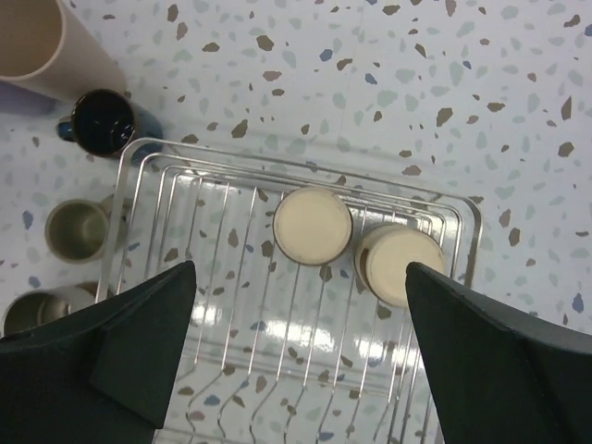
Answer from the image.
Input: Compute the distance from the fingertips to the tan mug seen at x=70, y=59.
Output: 29.1 centimeters.
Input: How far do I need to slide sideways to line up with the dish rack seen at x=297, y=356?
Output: 0.6 centimeters to the left.
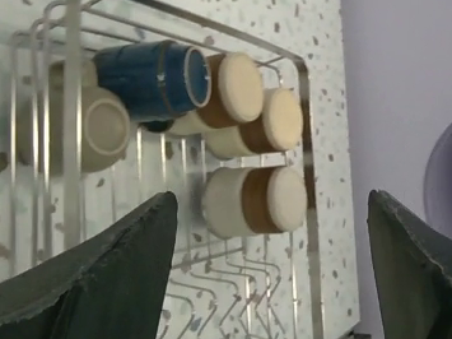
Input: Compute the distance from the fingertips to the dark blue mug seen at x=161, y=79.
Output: 25.2 centimeters.
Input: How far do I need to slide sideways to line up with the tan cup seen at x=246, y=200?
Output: 4.4 centimeters to the left.
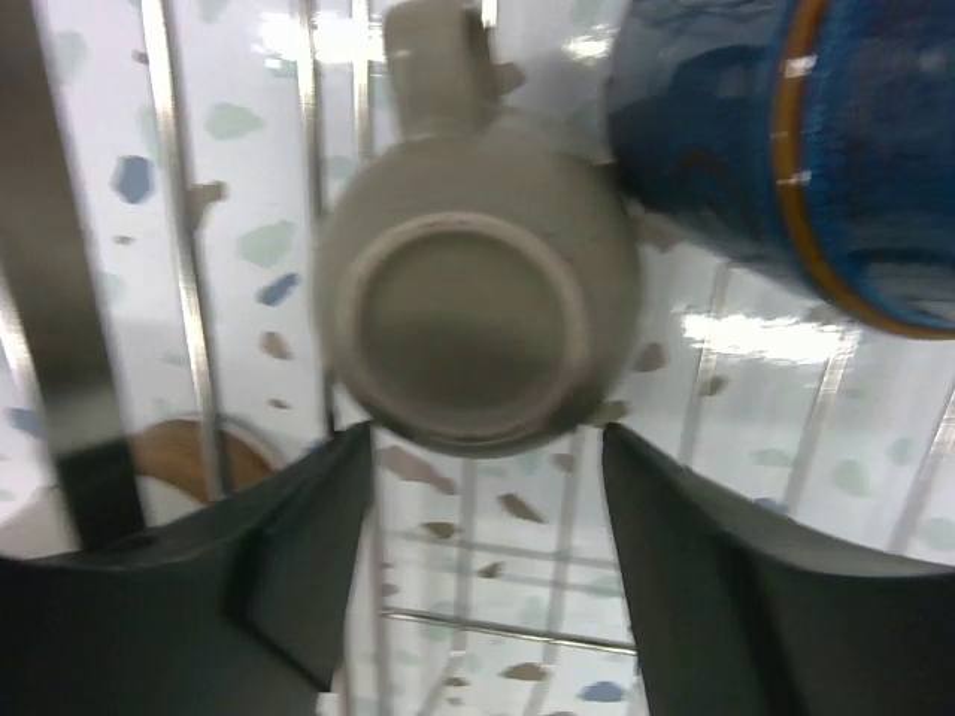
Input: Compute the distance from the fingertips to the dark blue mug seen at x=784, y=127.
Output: 10.3 centimeters.
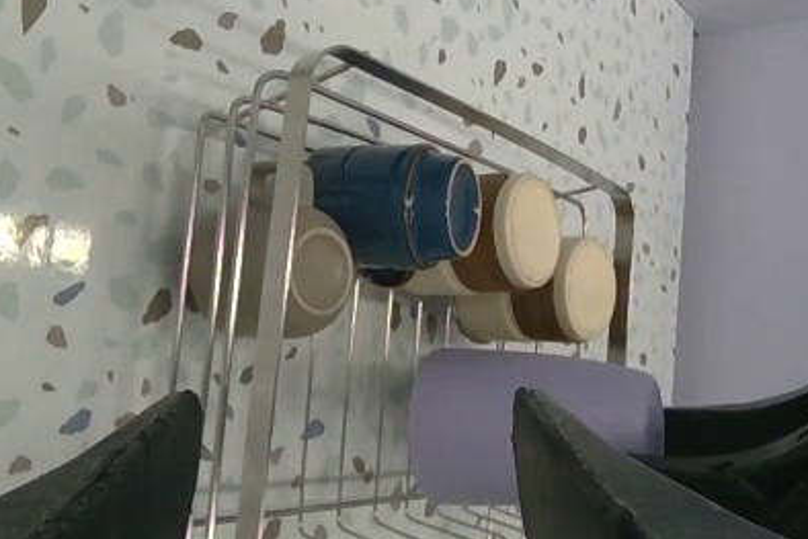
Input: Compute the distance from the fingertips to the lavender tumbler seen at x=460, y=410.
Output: 22.7 centimeters.
